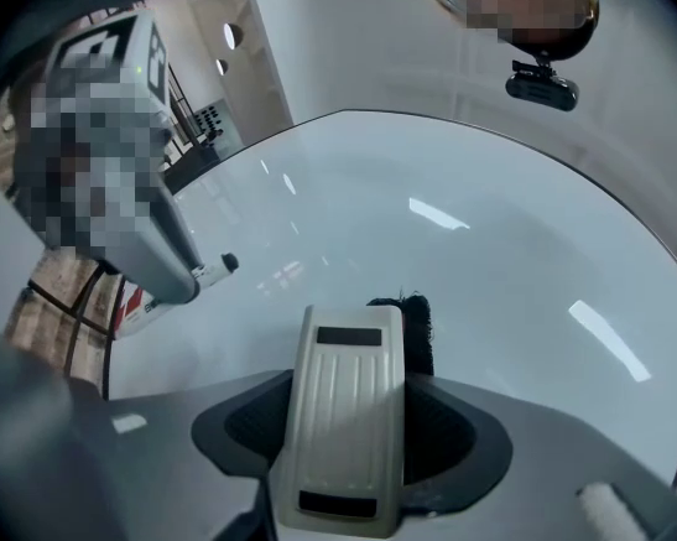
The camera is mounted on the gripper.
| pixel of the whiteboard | column 482, row 265 |
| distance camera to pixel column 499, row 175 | 0.217 m |
